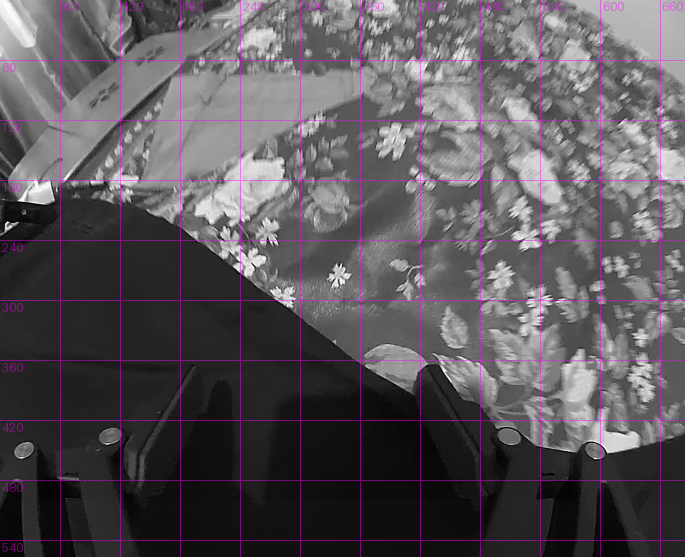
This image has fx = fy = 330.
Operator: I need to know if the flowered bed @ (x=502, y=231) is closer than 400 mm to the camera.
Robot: yes
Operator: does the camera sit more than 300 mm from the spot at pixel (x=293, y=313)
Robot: no
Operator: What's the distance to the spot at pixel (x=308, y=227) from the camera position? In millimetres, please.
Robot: Estimated at 157 mm.
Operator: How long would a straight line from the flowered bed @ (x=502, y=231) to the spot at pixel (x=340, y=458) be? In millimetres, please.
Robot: Looks like 130 mm.
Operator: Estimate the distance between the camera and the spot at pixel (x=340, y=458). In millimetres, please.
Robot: Approximately 108 mm.
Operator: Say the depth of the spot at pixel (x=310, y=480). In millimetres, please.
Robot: I'd estimate 102 mm.
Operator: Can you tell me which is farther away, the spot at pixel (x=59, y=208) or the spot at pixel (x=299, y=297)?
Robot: The spot at pixel (x=59, y=208) is deeper.
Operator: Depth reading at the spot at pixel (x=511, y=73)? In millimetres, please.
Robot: It's roughly 282 mm from the lens.
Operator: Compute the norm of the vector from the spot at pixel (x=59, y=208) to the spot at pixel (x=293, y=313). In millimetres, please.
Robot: Close to 277 mm.
